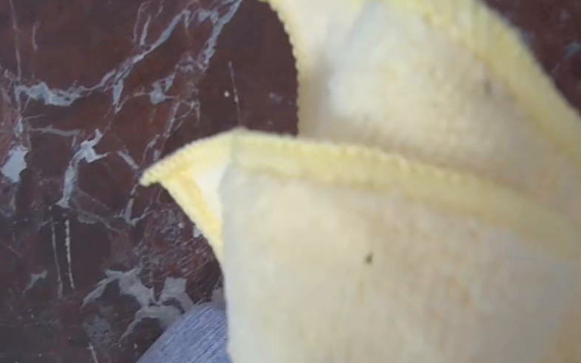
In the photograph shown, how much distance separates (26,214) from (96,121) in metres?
0.07

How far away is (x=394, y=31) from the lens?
0.275ft

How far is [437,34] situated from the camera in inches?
3.25

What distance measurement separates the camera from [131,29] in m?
0.25

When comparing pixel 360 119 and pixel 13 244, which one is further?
pixel 13 244

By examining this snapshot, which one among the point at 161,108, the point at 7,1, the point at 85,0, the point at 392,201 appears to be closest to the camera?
the point at 392,201

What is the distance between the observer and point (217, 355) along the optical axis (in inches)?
6.91

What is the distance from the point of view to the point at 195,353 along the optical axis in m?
0.18

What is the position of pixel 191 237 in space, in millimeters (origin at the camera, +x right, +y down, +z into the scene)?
(-43, 25, 225)

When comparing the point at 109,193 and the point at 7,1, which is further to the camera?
the point at 7,1

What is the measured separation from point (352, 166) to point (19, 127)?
25.3 centimetres

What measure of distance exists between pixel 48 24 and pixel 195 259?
13.4 centimetres

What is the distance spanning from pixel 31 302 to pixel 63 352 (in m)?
0.03

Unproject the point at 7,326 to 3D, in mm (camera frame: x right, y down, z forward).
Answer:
(-153, 75, 276)

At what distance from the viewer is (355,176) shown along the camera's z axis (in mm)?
72

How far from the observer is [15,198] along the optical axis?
0.907 feet

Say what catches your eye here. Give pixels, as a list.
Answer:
- yellow cloth [407, 333]

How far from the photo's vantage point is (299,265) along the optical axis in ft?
0.24
